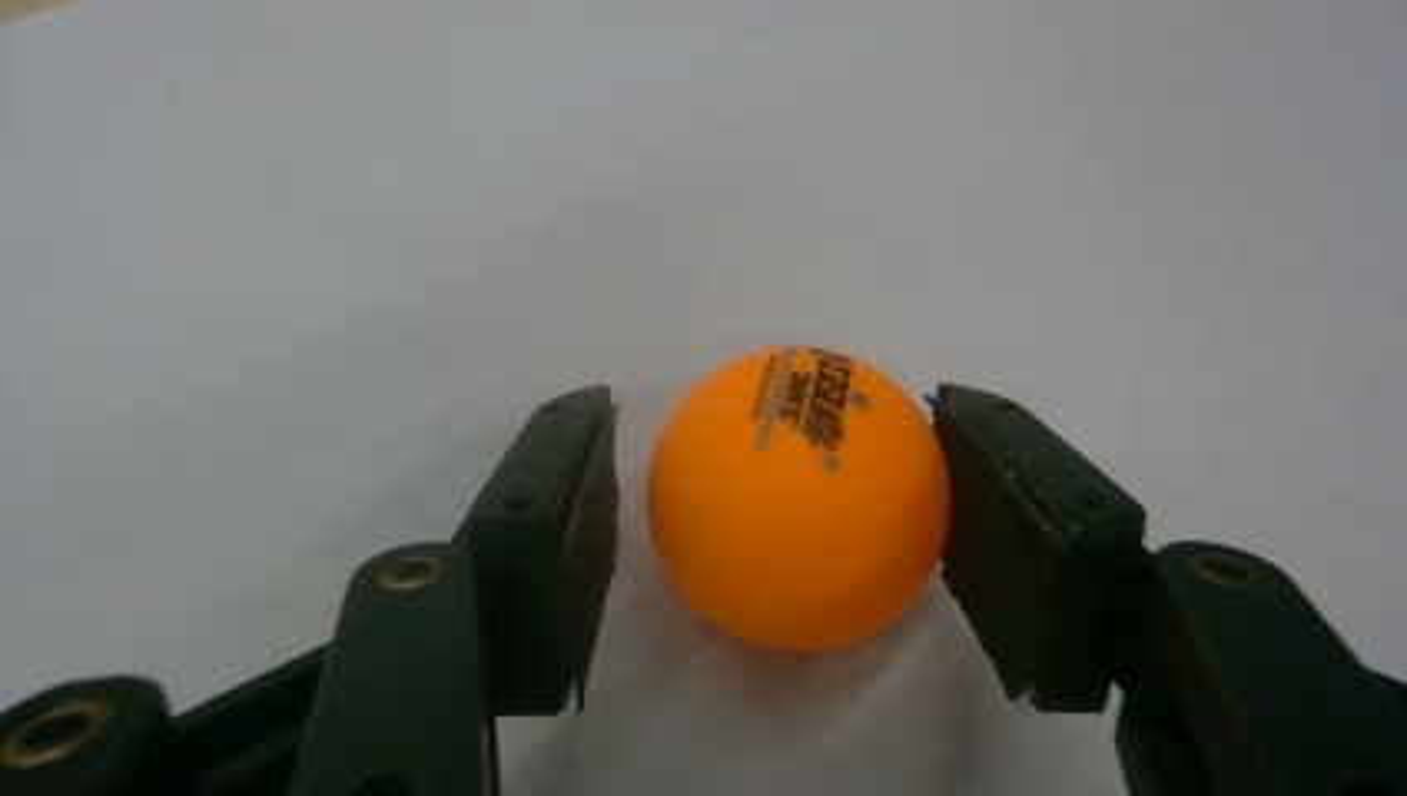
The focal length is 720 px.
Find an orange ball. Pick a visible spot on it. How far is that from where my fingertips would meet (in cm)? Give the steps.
Where the fingertips would meet: pixel (765, 446), depth ≈ 11.4 cm
Orange ball: pixel (798, 469), depth ≈ 6.8 cm
Forward = object depth - fingertip depth = 6.8 - 11.4 = -4.6 cm
Right of the fingertips ≈ -0.1 cm
Down from the fingertips ≈ -0.1 cm
Total distance = sqrt(forward^2 + right^2 + down^2) = sqrt((-4.6)^2 + (-0.1)^2 + (-0.1)^2) = 4.6 cm
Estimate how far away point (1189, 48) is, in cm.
19.5
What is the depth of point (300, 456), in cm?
12.0
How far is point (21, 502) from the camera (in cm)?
11.3
